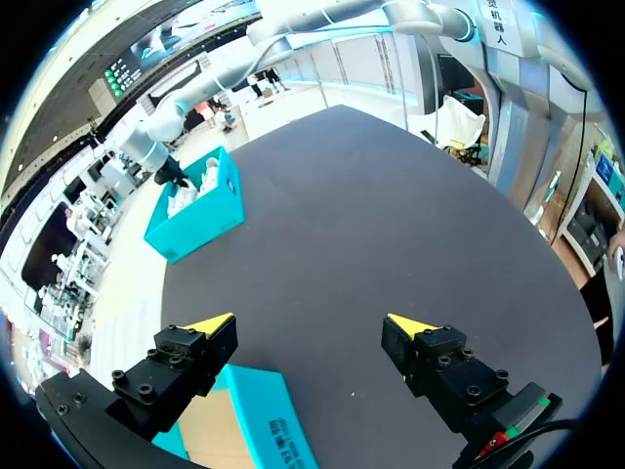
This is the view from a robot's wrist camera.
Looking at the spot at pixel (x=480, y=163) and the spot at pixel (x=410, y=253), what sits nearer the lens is the spot at pixel (x=410, y=253).
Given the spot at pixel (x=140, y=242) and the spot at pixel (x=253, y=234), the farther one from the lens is the spot at pixel (x=140, y=242).
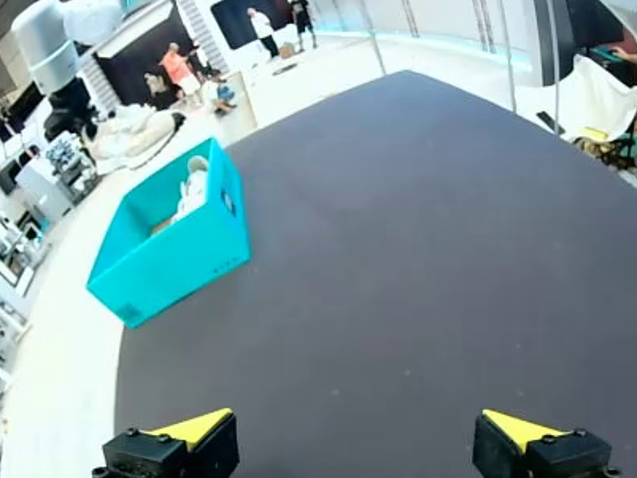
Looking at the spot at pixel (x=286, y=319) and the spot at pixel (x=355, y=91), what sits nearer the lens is the spot at pixel (x=286, y=319).
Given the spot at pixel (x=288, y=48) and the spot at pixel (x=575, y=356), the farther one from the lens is the spot at pixel (x=288, y=48).
